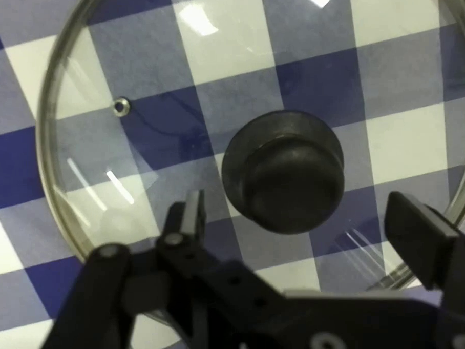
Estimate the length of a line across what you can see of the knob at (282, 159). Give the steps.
Real size ≈ 5.7 cm
Opposite edges: (282, 110), (282, 233)
Size in pixels = 233 − 110 = 123 px
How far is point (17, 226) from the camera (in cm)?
22.5
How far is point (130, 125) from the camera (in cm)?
20.6
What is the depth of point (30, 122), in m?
0.205
